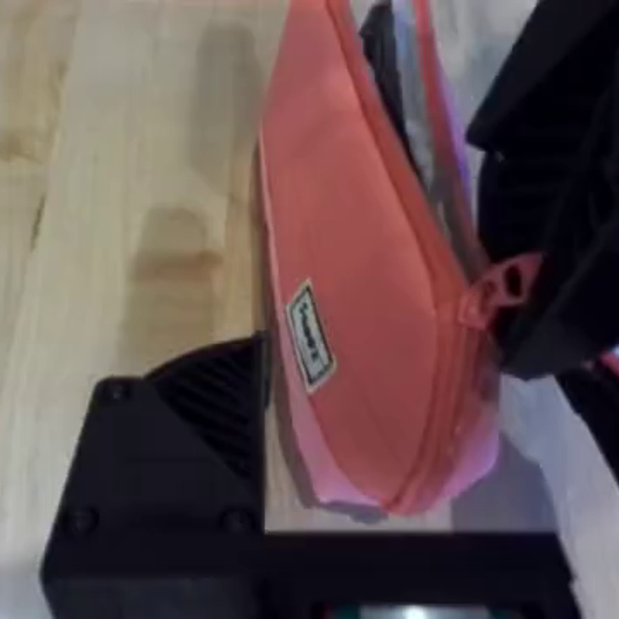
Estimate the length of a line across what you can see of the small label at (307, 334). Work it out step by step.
True size ~ 3.7 cm
Edges: (295, 295), (323, 382)
Apparent size = sqrt((323 - 295)**2 + (382 - 295)**2) = 91 px
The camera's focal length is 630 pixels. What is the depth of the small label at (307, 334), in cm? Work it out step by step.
Depth = focal length * true size / apparent size = 630 * 3.7 / 91 = 25.6 cm
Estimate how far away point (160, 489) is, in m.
0.134
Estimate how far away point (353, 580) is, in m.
0.103
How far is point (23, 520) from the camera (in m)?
0.248
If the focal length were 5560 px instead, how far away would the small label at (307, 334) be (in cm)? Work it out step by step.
Depth = focal length * true size / apparent size = 5560 * 3.7 / 91 = 226.1 cm
